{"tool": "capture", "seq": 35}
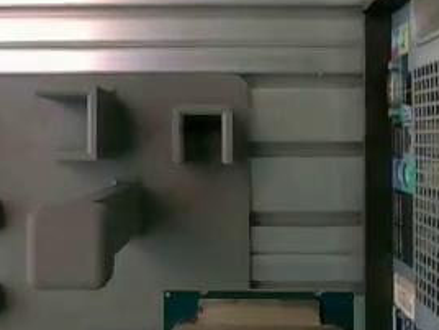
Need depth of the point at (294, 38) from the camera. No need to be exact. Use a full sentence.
The range from the camera to the point at (294, 38) is 37 centimeters.
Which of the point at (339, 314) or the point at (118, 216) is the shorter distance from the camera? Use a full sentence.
Between the point at (118, 216) and the point at (339, 314), the nearer to the camera turns out to be the point at (339, 314).
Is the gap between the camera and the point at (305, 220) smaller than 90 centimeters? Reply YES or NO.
YES.
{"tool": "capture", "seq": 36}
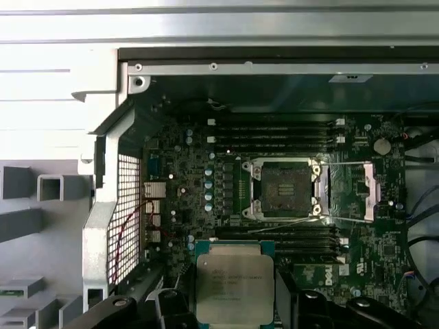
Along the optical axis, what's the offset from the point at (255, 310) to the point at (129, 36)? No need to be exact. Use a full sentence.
The difference in camera distance, the point at (129, 36) minus the point at (255, 310), is 20 centimeters.
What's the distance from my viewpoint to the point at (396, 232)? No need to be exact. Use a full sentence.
From the lens, the point at (396, 232) is about 32 centimeters away.
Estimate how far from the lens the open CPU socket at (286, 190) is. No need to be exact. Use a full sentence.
The open CPU socket at (286, 190) sits 32 centimeters from the camera.
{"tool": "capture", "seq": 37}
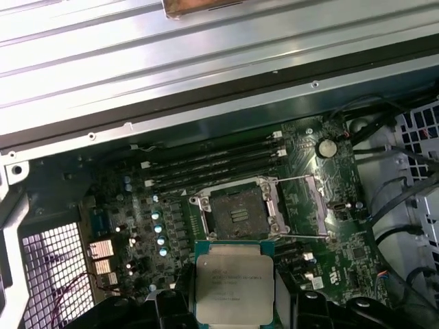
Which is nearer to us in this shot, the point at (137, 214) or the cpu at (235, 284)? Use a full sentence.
Comparing the point at (137, 214) with the cpu at (235, 284), the nearer to the camera is the cpu at (235, 284).
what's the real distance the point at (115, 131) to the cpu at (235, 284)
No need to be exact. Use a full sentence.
The distance of the point at (115, 131) from the cpu at (235, 284) is about 11 centimeters.
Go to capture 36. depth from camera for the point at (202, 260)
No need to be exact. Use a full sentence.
The estimated depth of the point at (202, 260) from the camera is 15 centimeters.
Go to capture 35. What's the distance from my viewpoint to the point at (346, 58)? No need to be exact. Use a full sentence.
Measured from the camera, the point at (346, 58) is 37 centimeters away.
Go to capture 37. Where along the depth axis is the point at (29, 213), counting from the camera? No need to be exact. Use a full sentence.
The picture puts the point at (29, 213) at a depth of 18 centimeters.
